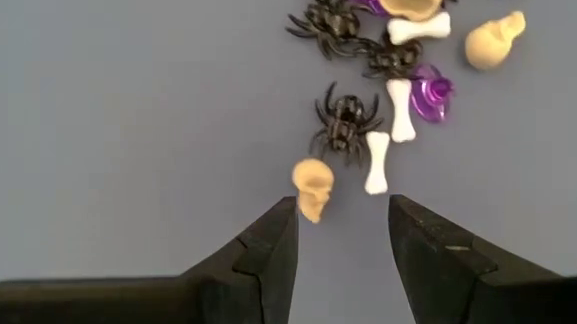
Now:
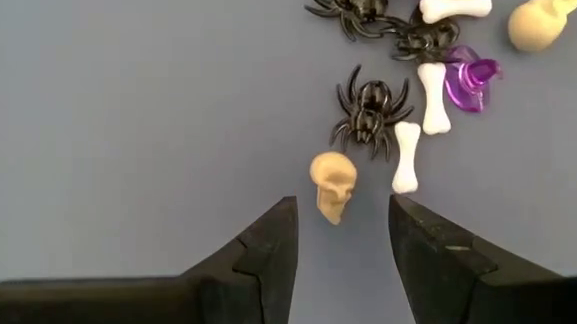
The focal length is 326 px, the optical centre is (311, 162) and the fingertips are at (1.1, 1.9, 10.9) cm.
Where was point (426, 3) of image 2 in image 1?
[393, 27]
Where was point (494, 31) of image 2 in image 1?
[453, 50]
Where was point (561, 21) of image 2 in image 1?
[507, 45]
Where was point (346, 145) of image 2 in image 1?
[324, 153]
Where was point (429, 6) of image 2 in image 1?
[395, 29]
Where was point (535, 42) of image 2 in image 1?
[487, 62]
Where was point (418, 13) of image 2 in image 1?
[386, 35]
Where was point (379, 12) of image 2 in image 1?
[352, 33]
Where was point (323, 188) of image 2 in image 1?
[304, 191]
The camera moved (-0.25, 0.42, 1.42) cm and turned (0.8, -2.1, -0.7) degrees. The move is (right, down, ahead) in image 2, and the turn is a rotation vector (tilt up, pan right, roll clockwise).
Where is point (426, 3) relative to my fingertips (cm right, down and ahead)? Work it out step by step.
In image 1: (393, 27)
Lens distortion: small
Corrected for the turn = (393, 27) rotated by (-0.8, 2.1, 0.7) degrees = (407, 32)
Shift in y = 32 − 3 = 29 px
Pixels from centre = 32 − 162 = -130 px
Depth = (focal length × move down − pixels from centre × move ahead) / shift = (326 × 0.42 − (-130) × 1.42) / 29 = (136.92 − (-184.6)) / 29 = 321.52 / 29 = 11.1 cm
Right of the camera = (x − centre x) × depth / focal length = (426 − 311) × 11.1 / 326 = 3.9 cm
Down from the camera = (y − centre y) × depth / focal length = (3 − 162) × 11.1 / 326 = -5.4 cm
From the fingertips = (right, down, depth) − fingertips = (3.9, -5.4, 11.1) − (1.1, 1.9, 10.9) = (2.8, -7.3, 0.2) cm
Is that point where the fingertips would close? no
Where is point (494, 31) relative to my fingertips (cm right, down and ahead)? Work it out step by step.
In image 1: (453, 50)
Lens distortion: small
Corrected for the turn = (453, 50) rotated by (-0.8, 2.1, 0.7) degrees = (468, 55)
Shift in x = 468 − 494 = -26 px
Pixels from centre = 468 − 311 = 157 px
Depth = (focal length × move right − pixels from centre × move ahead) / shift = (326 × (-0.25) − 157 × 1.42) / (-26) = (-81.5 − 222.94) / (-26) = -304.44 / (-26) = 11.7 cm
Right of the camera ≈ 6.7 cm
Down from the camera ≈ -4.8 cm
From the fingertips = (right, down, depth) − fingertips = (6.7, -4.8, 11.7) − (1.1, 1.9, 10.9) = (5.6, -6.7, 0.8) cm
Is that point where the fingertips would close? no
